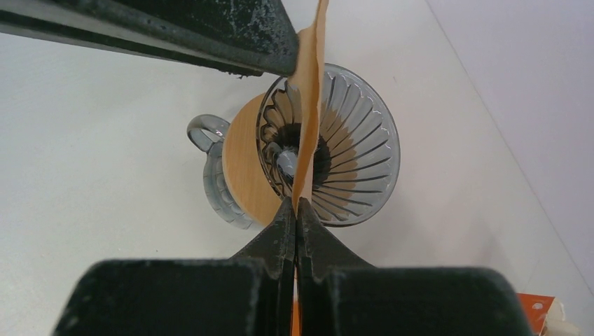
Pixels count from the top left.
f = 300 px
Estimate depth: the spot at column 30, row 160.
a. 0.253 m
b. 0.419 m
a
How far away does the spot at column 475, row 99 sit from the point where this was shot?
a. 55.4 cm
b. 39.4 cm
a
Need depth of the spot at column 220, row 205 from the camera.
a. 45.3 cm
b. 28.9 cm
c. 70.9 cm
b
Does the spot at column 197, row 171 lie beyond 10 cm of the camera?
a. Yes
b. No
a
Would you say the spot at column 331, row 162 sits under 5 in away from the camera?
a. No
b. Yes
a
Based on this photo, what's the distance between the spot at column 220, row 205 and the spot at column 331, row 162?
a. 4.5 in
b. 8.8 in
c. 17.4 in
a
